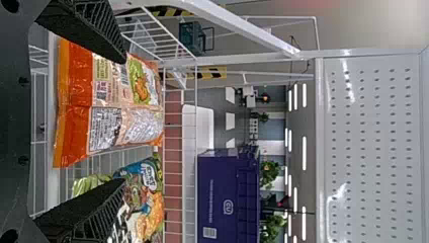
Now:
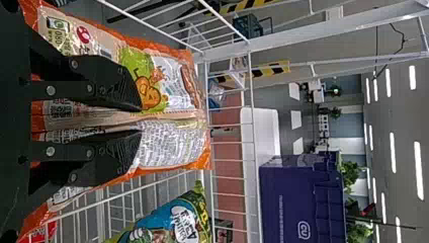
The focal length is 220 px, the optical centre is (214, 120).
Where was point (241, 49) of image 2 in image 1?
[190, 62]
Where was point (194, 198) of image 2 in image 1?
[154, 161]
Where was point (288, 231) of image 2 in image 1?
[216, 209]
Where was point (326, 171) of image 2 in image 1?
[247, 159]
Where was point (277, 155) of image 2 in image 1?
[211, 148]
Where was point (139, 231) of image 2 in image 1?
[124, 172]
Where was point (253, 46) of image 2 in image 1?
[199, 61]
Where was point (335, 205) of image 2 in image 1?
[251, 185]
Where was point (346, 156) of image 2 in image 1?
[270, 156]
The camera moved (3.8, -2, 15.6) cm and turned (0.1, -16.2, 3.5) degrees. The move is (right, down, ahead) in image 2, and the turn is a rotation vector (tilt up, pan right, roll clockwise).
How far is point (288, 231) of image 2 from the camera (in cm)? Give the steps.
Match in image 1: (216, 209)
Lens distortion: small
Corrected for the turn = (216, 209) rotated by (-0.1, 16.2, -3.5) degrees = (286, 211)
Shift in y = 211 − 231 = -20 px
Pixels from centre = 211 − 120 = 91 px
Depth = (focal length × move down − pixels from centre × move ahead) / shift = (220 × (-2) − 91 × 15.6) / (-20) = (-440 − 1419.6) / (-20) = -1859.6 / (-20) = 93.0 cm
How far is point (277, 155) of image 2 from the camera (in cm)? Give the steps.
Match in image 1: (211, 148)
Lens distortion: small
Corrected for the turn = (211, 148) rotated by (-0.1, 16.2, -3.5) degrees = (276, 148)
Shift in y = 148 − 155 = -7 px, too small to triangulate
Estimated depth ≈ 117.2 cm
